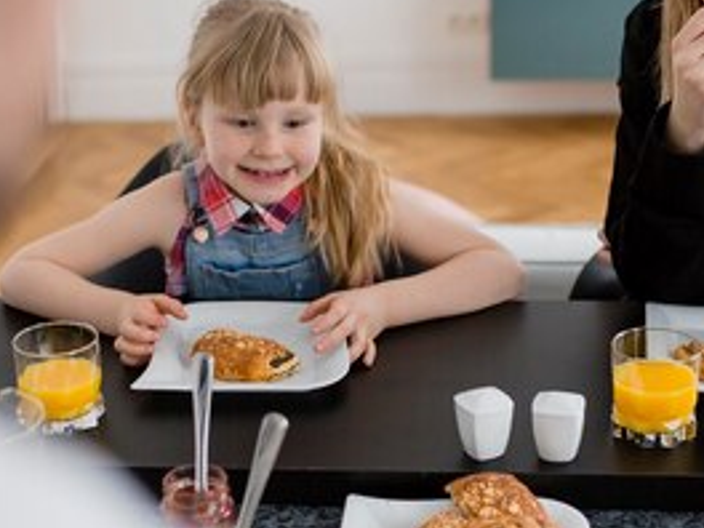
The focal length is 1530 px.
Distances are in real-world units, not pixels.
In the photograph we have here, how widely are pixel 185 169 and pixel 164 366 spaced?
577 millimetres

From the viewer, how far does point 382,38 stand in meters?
5.86

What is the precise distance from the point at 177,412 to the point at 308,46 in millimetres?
690

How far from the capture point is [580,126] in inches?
225

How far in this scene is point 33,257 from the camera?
6.72 ft

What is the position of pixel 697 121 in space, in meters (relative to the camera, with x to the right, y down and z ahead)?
(0.44, -0.18, 1.95)

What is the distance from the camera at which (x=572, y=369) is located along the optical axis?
5.58 feet

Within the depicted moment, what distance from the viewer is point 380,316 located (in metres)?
1.83

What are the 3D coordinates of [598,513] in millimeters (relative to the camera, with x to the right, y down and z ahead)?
(231, 234, 1439)

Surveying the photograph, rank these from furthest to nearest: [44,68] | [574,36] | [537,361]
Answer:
[574,36]
[537,361]
[44,68]

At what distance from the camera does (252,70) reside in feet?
6.83

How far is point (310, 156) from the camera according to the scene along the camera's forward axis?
212 cm

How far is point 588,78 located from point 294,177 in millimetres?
3580

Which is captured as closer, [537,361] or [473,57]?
[537,361]

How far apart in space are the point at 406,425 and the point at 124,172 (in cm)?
392

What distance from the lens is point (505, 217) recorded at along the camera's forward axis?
4.75 m

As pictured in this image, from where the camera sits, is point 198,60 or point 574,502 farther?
point 198,60

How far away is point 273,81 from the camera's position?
2.08 metres

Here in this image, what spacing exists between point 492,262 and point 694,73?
34cm

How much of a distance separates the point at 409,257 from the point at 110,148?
367 centimetres

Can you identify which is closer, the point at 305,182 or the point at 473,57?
the point at 305,182

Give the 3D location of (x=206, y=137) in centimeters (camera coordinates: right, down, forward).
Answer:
(-21, -18, 216)

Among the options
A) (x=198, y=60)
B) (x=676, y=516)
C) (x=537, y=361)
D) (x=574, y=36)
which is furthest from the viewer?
(x=574, y=36)
